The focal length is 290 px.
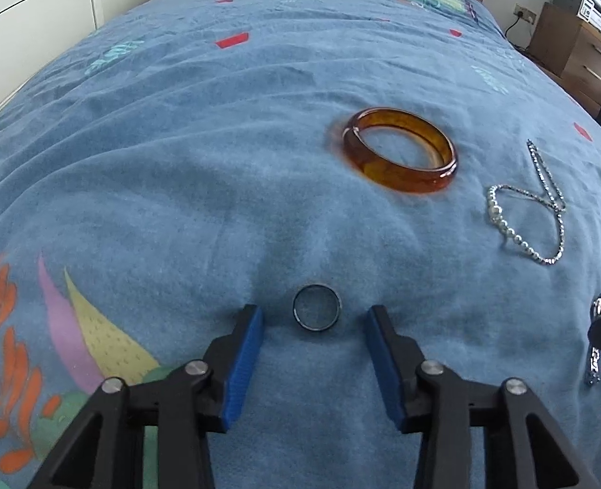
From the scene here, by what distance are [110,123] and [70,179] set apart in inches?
2.13

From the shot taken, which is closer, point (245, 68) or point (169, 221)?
point (169, 221)

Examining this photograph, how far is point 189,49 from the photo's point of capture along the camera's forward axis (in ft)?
0.825

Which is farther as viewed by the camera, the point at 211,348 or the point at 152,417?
the point at 211,348

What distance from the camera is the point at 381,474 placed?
8.2 cm

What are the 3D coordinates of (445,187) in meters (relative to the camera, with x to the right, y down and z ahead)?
(0.086, -0.033, 0.157)

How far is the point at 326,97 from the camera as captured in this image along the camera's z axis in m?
0.197

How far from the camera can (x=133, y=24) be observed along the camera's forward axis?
394 mm

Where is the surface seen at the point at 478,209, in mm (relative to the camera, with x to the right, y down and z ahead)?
(105, -20, 149)

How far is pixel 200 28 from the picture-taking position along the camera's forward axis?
0.313m

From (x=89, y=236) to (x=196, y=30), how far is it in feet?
1.130

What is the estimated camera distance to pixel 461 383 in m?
0.066

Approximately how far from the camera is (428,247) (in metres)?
0.133

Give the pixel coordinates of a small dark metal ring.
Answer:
[317, 308]

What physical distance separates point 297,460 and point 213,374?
4.8cm

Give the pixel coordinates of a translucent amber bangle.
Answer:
[399, 149]

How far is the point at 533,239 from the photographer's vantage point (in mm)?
140

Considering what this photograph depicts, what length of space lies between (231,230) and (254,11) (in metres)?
0.458

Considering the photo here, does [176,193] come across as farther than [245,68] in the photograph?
No
